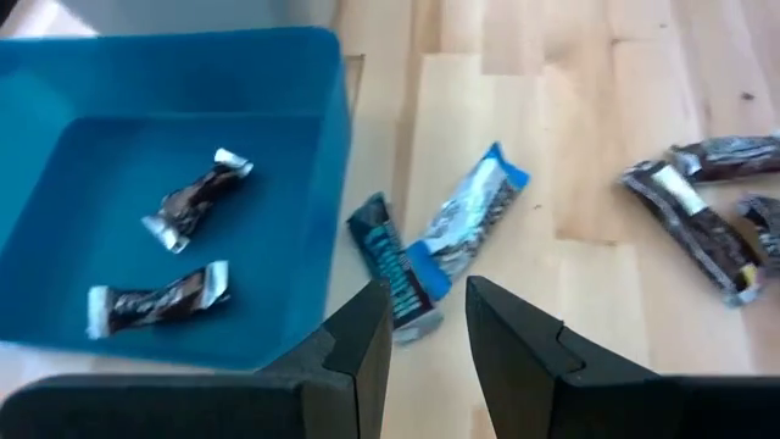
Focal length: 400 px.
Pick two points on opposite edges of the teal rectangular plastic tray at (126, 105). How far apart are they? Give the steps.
True size: about 19.3 cm
Edge pixels: (174, 35), (174, 361)
Apparent size = 361 - 35 = 326 px
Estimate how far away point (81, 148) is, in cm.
29.7
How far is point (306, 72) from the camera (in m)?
0.250
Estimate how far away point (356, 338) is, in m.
0.070
